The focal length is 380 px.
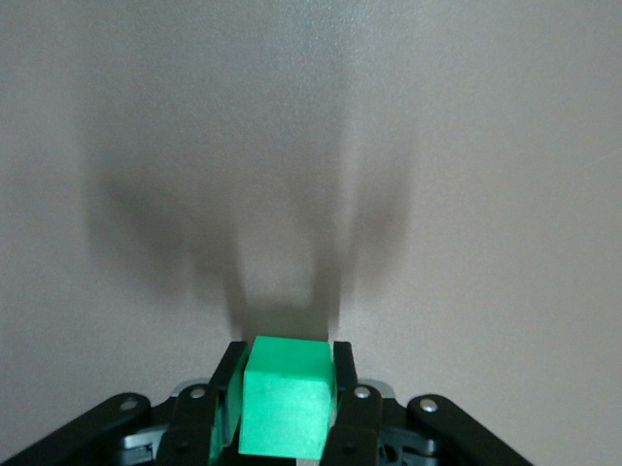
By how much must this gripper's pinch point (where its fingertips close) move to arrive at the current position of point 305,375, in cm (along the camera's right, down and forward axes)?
(0.7, -1.2, -2.7)

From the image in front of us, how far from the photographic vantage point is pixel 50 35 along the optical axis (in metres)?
0.151

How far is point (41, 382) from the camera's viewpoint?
0.589 ft

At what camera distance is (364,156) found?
0.542 ft

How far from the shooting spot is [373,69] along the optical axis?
15.8 cm

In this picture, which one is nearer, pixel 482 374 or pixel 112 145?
pixel 112 145

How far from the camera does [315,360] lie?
0.487 feet

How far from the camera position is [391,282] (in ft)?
0.580

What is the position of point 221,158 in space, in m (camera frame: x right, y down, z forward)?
(-0.040, -0.034, 0.163)

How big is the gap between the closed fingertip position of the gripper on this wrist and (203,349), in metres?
0.046

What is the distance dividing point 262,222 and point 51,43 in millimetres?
112

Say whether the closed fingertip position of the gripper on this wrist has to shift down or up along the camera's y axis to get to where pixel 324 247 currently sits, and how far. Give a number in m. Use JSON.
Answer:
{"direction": "up", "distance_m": 0.058}

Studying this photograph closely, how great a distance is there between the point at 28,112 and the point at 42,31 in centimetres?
3.3

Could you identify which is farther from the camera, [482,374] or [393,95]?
[482,374]

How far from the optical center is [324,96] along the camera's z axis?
6.28 inches

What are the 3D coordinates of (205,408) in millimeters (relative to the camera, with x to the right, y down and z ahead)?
(-31, 50, 109)

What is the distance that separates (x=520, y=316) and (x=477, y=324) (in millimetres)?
21

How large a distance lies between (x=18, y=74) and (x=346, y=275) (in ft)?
0.530

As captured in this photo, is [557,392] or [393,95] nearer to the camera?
[393,95]

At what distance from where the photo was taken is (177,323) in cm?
17.7

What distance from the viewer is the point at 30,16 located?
14.9 cm

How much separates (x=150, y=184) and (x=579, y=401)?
23.7cm

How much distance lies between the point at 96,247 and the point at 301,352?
0.338ft

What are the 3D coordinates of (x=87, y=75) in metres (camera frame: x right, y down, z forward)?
(-0.093, -0.067, 0.154)

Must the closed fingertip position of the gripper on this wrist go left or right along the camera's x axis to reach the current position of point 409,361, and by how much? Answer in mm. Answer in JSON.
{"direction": "right", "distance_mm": 58}
